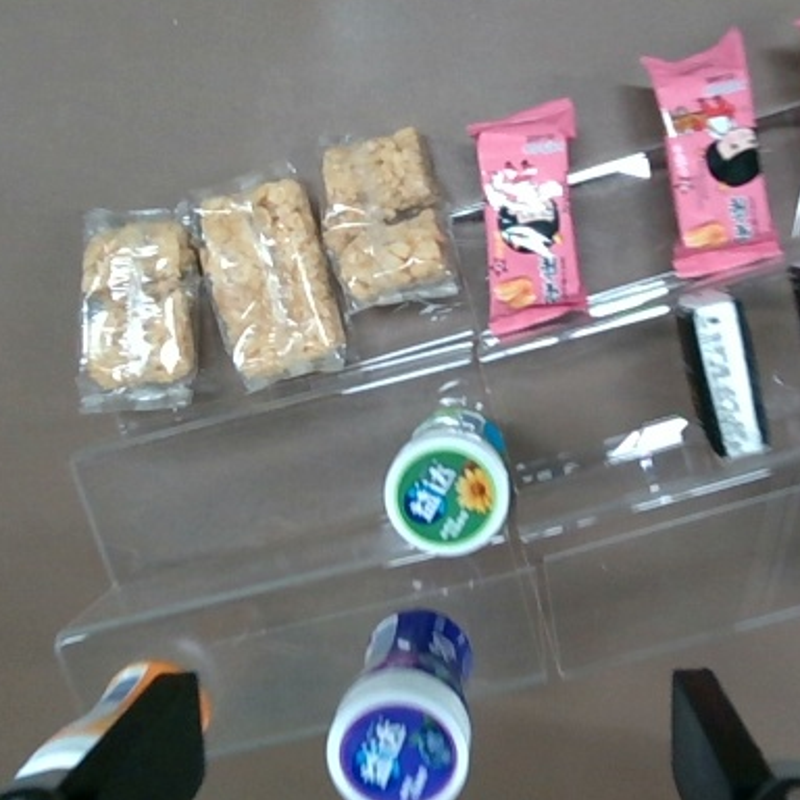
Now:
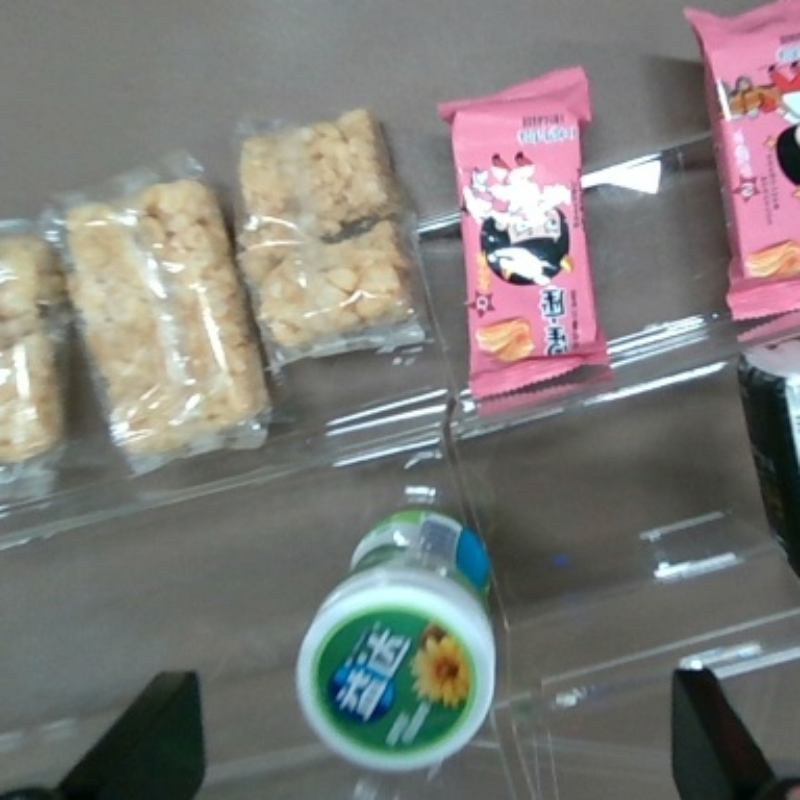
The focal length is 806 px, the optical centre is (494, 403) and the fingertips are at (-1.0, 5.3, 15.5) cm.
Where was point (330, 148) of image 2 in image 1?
[388, 156]
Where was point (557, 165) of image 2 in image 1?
[551, 169]
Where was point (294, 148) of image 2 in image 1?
[362, 156]
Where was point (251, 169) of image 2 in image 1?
[331, 172]
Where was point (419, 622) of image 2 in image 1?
[461, 459]
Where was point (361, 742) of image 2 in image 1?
[424, 537]
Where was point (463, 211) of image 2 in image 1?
[485, 201]
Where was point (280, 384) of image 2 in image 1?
[350, 329]
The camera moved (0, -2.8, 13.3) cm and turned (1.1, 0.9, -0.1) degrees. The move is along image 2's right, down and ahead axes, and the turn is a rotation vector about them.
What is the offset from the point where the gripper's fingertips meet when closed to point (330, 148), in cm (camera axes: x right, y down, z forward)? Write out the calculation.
Same point in image 1: (388, 156)
Lens distortion: small
Without the rotation = (388, 156) rotated by (-1.1, -0.9, 0.1) degrees = (376, 172)
Parallax in x = 376 - 330 = 46 px
Pixels from centre = 376 - 494 = -118 px
Depth = (focal length * move right - pixels from centre * move ahead) / parallax = (806 * 0 - (-118) * 13.3) / 46 = (0 - (-1569.4)) / 46 = 1569.4 / 46 = 34.1 cm
Right of the camera = (x - centre x) * depth / focal length = (330 - 494) * 34.1 / 806 = -6.9 cm
Down from the camera = (y - centre y) * depth / focal length = (148 - 403) * 34.1 / 806 = -10.8 cm
Offset = (right, down, depth) - fingertips = (-6.9, -10.8, 34.1) - (-1.0, 5.3, 15.5) = (-5.9, -16.1, 18.6) cm
Would closing now pinch that exact spot? no
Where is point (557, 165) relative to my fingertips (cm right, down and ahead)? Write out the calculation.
Same point in image 1: (551, 169)
Lens distortion: small
Without the rotation = (551, 169) rotated by (-1.1, -0.9, 0.1) degrees = (538, 186)
Parallax in y = 186 - 165 = 21 px
Pixels from centre = 186 - 403 = -217 px
Depth = (focal length * move down - pixels from centre * move ahead) / parallax = (806 * (-2.8) - (-217) * 13.3) / 21 = (-2256.8 - (-2886.1)) / 21 = 629.3 / 21 = 30.0 cm
Right of the camera = (x - centre x) * depth / focal length = (557 - 494) * 30.0 / 806 = 2.3 cm
Down from the camera = (y - centre y) * depth / focal length = (165 - 403) * 30.0 / 806 = -8.9 cm
Offset = (right, down, depth) - fingertips = (2.3, -8.9, 30.0) - (-1.0, 5.3, 15.5) = (3.3, -14.2, 14.5) cm
Would closing now pinch that exact spot? no
